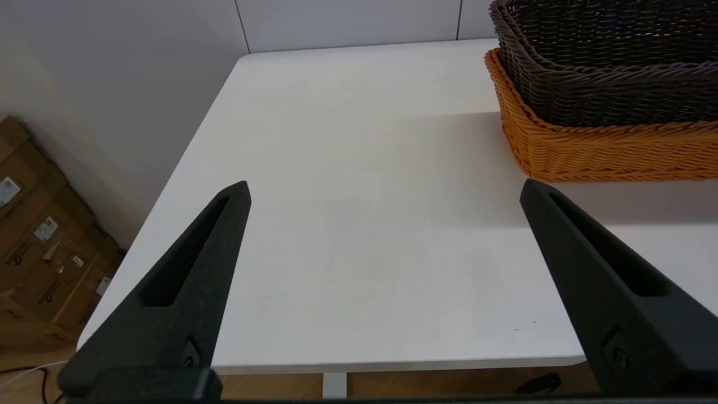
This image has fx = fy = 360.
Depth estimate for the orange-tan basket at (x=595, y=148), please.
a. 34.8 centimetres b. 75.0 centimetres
a.
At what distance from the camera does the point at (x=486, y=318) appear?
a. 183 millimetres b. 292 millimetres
b.
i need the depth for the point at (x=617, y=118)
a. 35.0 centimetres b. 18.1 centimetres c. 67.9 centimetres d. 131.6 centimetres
a.
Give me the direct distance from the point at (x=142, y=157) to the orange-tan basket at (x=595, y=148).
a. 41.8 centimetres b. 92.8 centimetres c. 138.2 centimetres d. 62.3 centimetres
b.
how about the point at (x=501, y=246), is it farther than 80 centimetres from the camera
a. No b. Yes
a.
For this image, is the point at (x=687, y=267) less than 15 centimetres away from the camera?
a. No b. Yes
a.
